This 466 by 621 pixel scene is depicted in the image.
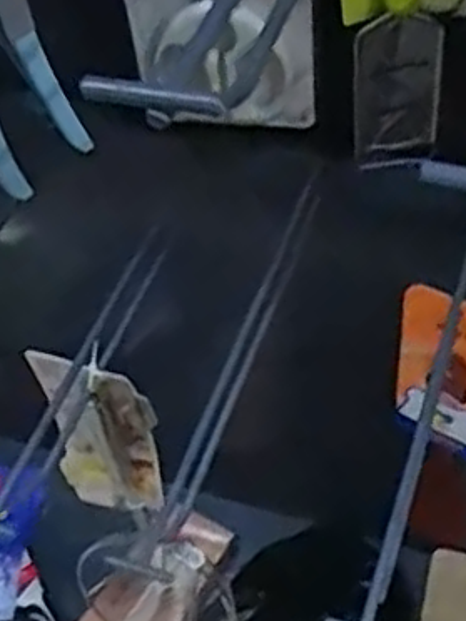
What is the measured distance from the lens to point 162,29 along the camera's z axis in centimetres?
62.2

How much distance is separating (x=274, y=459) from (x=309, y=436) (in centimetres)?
6.1

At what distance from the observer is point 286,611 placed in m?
1.154

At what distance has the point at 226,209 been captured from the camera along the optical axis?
3.271ft

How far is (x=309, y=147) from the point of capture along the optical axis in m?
0.758

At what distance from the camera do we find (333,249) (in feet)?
4.307

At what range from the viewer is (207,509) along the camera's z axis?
4.091 ft

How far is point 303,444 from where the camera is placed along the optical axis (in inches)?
57.63

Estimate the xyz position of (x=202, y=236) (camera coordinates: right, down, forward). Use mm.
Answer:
(-30, -76, 1011)

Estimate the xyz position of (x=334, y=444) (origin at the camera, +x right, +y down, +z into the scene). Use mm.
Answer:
(149, 195, 1476)

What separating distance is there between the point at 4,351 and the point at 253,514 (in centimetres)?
40.4

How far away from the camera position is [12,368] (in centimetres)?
139.9

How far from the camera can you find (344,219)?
1.284m

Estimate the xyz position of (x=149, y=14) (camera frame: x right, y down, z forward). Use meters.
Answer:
(-0.052, -0.186, 0.616)
